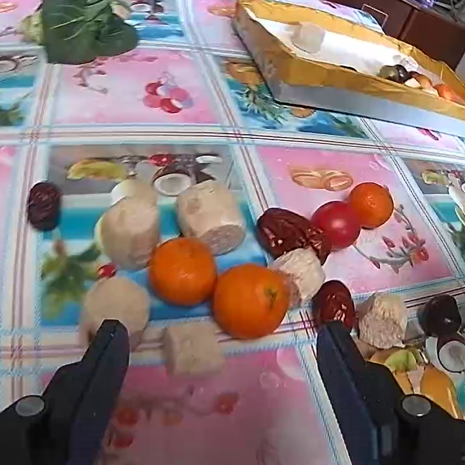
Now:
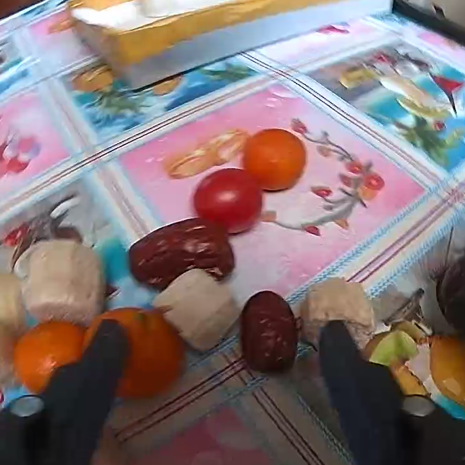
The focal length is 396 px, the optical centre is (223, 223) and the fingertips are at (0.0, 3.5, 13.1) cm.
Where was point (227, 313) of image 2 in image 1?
[323, 286]
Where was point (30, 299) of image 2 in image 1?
[206, 219]
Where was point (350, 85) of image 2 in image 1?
[428, 181]
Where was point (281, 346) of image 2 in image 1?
[342, 324]
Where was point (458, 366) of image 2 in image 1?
[437, 391]
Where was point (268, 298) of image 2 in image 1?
[342, 288]
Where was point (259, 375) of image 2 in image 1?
[319, 336]
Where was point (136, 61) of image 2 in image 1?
[293, 83]
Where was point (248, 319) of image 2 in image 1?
[334, 295]
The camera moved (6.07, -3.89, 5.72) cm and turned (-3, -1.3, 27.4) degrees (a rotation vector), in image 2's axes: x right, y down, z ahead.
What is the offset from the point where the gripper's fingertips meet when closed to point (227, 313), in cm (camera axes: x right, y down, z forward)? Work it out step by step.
Match in image 1: (323, 286)
Lens distortion: small
Corrected for the turn = (323, 286) rotated by (3, 1.3, -27.4) degrees = (345, 211)
Parallax in x = 345 - 227 = 118 px
Pixels from centre = 345 - 223 = 122 px
Depth = (focal length * move right - pixels from centre * move ahead) / parallax = (396 * 6.07 - 122 * 5.72) / 118 = (2403.72 - 697.84) / 118 = 1705.88 / 118 = 14.5 cm
Right of the camera = (x - centre x) * depth / focal length = (227 - 223) * 14.5 / 396 = 0.1 cm
Down from the camera = (y - centre y) * depth / focal length = (313 - 223) * 14.5 / 396 = 3.3 cm
Offset = (right, down, depth) - fingertips = (0.1, 3.3, 14.5) - (0.0, 3.5, 13.1) = (0.1, -0.2, 1.4) cm
Between the fingers? maybe
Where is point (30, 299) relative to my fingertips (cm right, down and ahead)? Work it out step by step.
Match in image 1: (206, 219)
Lens distortion: too large to triangulate
Depth ~ 14.1 cm
Right of the camera ~ -7.6 cm
Down from the camera ~ 3.0 cm
Offset = (right, down, depth) - fingertips = (-7.6, 3.0, 14.1) - (0.0, 3.5, 13.1) = (-7.6, -0.5, 1.0) cm
Between the fingers? no
